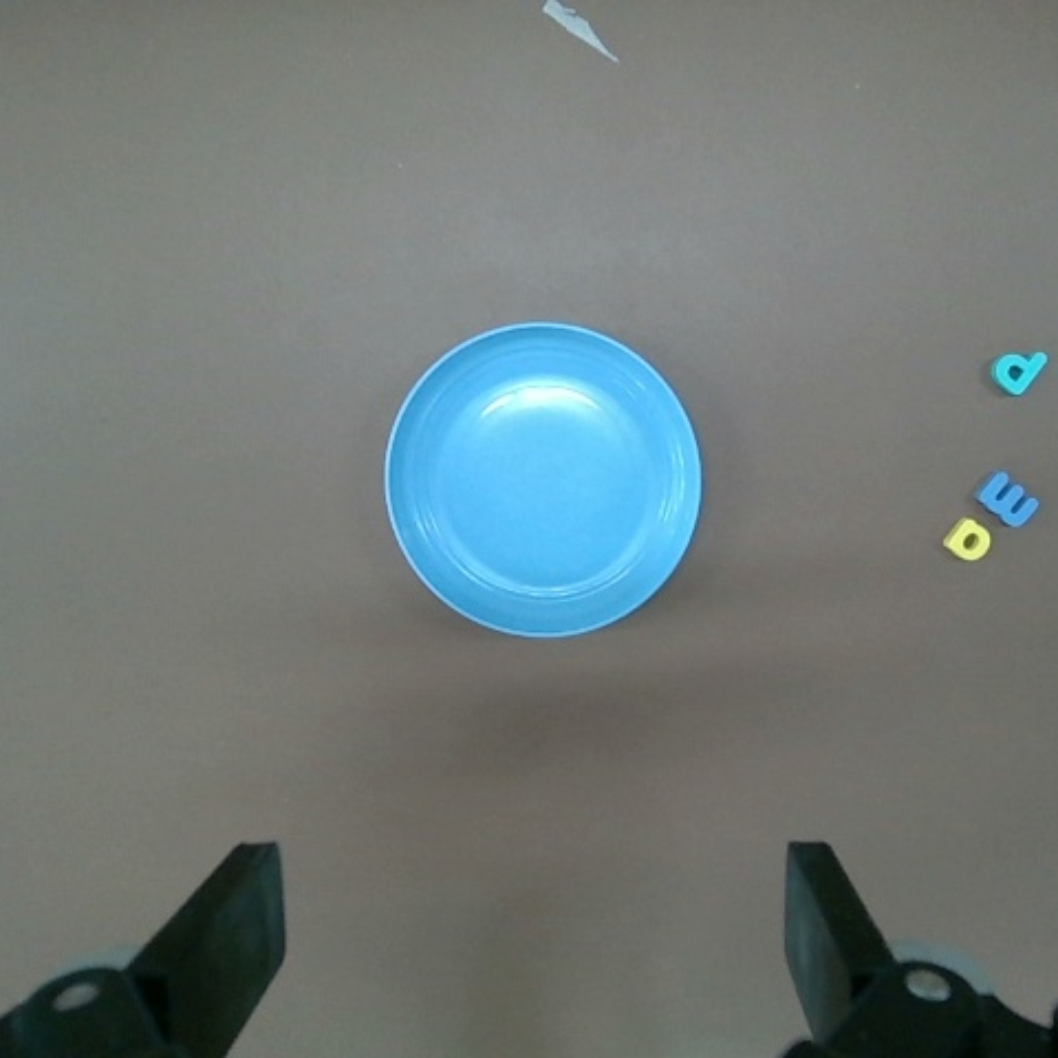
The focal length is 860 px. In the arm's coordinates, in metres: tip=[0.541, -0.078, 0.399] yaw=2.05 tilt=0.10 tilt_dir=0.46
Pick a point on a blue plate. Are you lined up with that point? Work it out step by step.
Blue plate: pixel (543, 468)
Where the gripper would land: (576, 519)
Offset right in the picture: about -0.020 m
Offset up in the picture: about 0.033 m
Picture right, in the arm's axes = (cos(yaw), sin(yaw)) = (cos(2.05), sin(2.05)) = (-0.461, 0.887)
Picture up, in the arm's axes = (-sin(yaw), cos(yaw)) = (-0.887, -0.461)
Move = offset right * picture right + offset up * picture up = -0.020 * (-0.461, 0.887) + 0.033 * (-0.887, -0.461) = (-0.020, -0.033) m
Target = tip + move = (0.541, -0.078) + (-0.020, -0.033) = (0.521, -0.111) m
Length of the move = sqrt((-0.020)^2 + (-0.033)^2) = 0.039 m
Lined up (within 0.02 m)? 0.039 >= 0.02, so no
